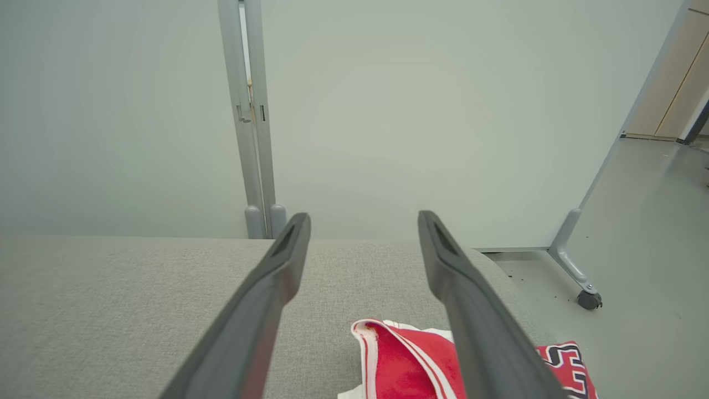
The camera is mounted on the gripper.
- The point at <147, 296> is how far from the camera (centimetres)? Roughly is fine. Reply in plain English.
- The camera is 31 cm from the point at <147, 296>.
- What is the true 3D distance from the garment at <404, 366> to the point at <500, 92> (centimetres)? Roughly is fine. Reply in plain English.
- Close to 59 cm.
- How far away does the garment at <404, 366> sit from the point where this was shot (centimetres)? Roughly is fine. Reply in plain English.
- 21 cm or so.
